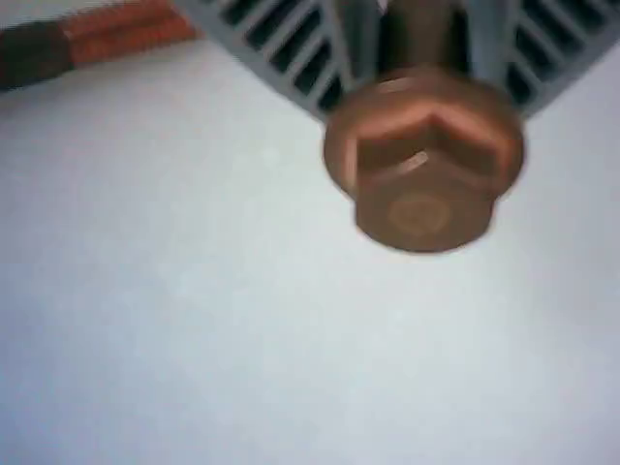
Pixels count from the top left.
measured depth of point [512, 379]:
20.6 cm
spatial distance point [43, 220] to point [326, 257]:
13.2 cm
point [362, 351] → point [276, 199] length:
8.6 cm
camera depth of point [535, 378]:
20.4 cm
